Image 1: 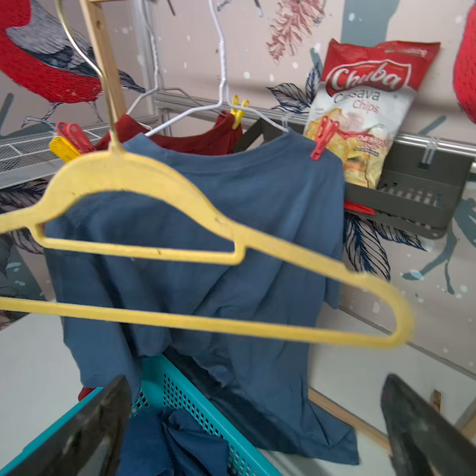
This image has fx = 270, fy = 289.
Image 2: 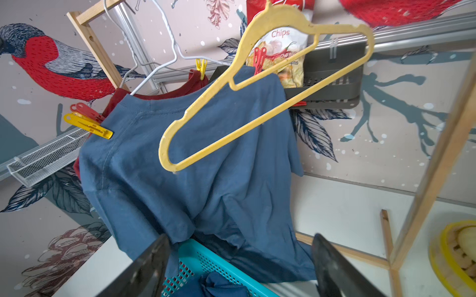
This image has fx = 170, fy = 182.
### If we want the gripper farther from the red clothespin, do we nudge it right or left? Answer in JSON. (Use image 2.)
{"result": "right"}

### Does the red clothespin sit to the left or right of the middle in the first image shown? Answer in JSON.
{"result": "right"}

